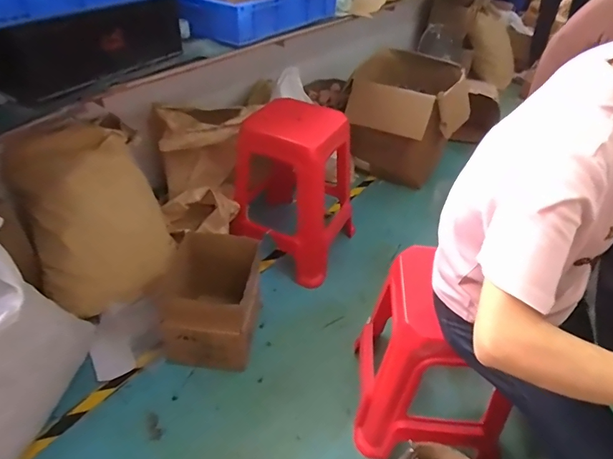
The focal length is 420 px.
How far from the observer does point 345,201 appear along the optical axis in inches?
66.63

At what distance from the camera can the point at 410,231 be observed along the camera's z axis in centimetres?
180.5

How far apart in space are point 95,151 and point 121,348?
633 mm

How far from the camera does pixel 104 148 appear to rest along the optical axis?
57.15 inches

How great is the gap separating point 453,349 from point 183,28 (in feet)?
4.041

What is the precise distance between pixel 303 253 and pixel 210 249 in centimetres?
34.9

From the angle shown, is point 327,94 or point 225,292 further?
point 327,94

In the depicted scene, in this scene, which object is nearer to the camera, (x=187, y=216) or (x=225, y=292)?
(x=225, y=292)

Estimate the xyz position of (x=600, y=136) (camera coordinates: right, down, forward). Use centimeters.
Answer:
(33.1, -10.5, 45.2)

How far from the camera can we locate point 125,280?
60.34 inches

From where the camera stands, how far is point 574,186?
0.453 metres

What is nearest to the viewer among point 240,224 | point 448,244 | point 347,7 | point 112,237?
point 448,244

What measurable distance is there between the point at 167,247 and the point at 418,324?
1010mm

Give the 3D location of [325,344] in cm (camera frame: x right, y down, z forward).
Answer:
(6.5, 37.9, 138.7)

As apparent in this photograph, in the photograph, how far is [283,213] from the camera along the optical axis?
6.731 ft

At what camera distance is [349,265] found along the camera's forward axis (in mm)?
1800

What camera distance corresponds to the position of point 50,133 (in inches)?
54.35

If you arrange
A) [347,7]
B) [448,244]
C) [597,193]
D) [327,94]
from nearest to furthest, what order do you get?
[597,193] → [448,244] → [347,7] → [327,94]

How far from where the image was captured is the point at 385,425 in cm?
103.5

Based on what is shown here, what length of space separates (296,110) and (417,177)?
2.444 ft

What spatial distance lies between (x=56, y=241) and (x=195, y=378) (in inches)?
23.75

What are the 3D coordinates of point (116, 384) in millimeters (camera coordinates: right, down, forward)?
(-565, 464, 1305)

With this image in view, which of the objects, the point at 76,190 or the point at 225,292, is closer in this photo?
the point at 76,190
